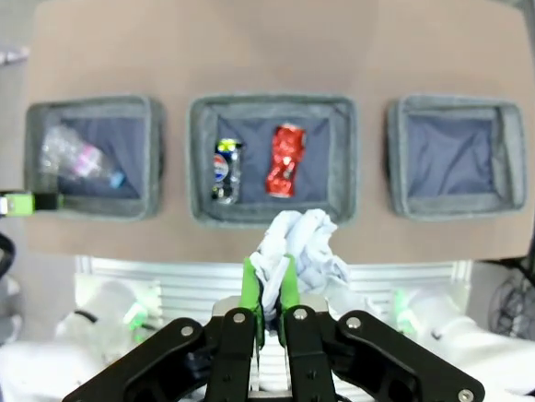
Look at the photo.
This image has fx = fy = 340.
(1) How far off is the crushed red can located at <288, 140> from whoever took this picture? A rough figure will do. Tell me briefly.
Solution: It's 23 inches away.
(2) Looking at the picture, what's the actual width of the crushed red can located at <288, 140>? A rough figure will do. Tell me briefly.
Solution: It measures about 2 inches.
(3) What's the biggest dimension of the crushed red can located at <288, 140>? A rough figure will do. Tell me briefly.
Solution: Looks like 5 inches.
